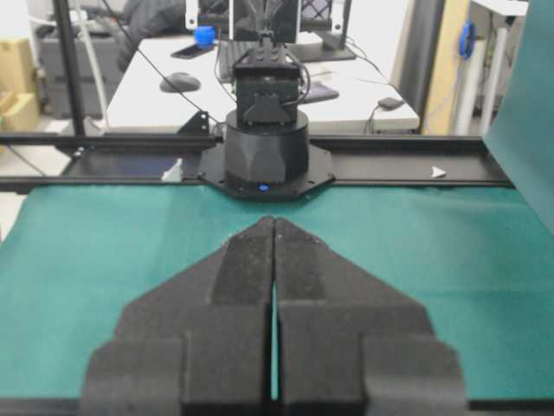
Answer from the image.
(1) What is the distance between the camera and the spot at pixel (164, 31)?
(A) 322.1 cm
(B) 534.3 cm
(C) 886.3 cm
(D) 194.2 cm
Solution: D
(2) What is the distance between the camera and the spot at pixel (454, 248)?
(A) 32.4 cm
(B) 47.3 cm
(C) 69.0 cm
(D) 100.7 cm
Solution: C
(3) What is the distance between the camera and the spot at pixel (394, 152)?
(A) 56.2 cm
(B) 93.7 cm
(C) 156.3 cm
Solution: B
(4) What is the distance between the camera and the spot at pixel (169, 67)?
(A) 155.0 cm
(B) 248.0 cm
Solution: A
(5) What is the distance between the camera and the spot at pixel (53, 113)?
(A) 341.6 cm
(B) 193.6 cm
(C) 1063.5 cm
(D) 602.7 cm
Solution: A
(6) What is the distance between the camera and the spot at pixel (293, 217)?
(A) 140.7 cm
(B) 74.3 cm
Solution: B
